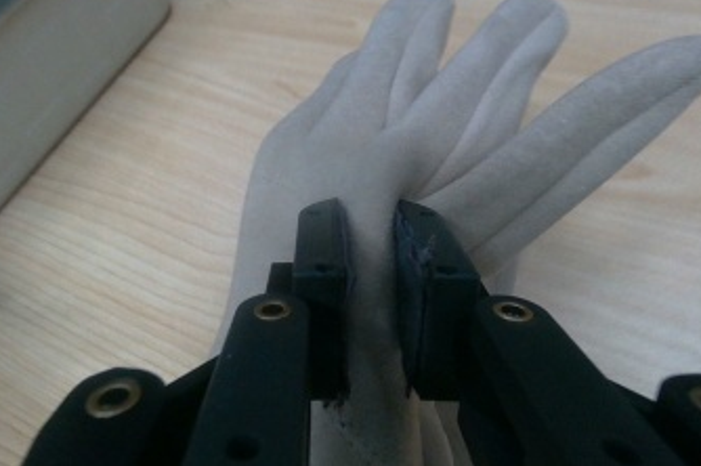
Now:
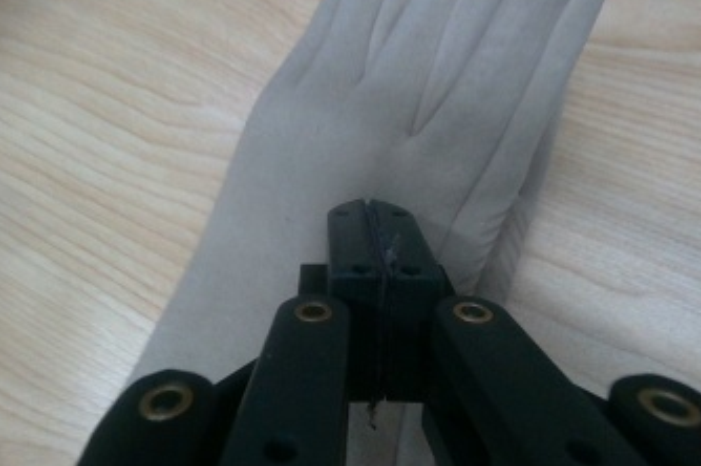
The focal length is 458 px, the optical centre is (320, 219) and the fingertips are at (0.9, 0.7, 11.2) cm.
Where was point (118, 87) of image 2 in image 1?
[170, 224]
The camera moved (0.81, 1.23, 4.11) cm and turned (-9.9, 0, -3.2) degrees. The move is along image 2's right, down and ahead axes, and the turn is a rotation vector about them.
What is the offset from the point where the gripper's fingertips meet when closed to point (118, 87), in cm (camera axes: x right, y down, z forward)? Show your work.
Same point in image 1: (170, 224)
Lens distortion: small
Without the rotation = (170, 224) rotated by (9.9, 0, 3.2) degrees = (170, 136)
Disparity in x = 170 - 118 = 52 px
Pixels from centre = 170 - 320 = -150 px
Depth = (focal length * move right - pixels from centre * move ahead) / disparity = (458 * 0.81 - (-150) * 4.11) / 52 = (370.98 - (-616.5)) / 52 = 987.48 / 52 = 19.0 cm
Right of the camera = (x - centre x) * depth / focal length = (118 - 320) * 19.0 / 458 = -8.4 cm
Down from the camera = (y - centre y) * depth / focal length = (87 - 219) * 19.0 / 458 = -5.5 cm
Offset = (right, down, depth) - fingertips = (-8.4, -5.5, 19.0) - (0.9, 0.7, 11.2) = (-9.3, -6.2, 7.8) cm
Between the fingers? no
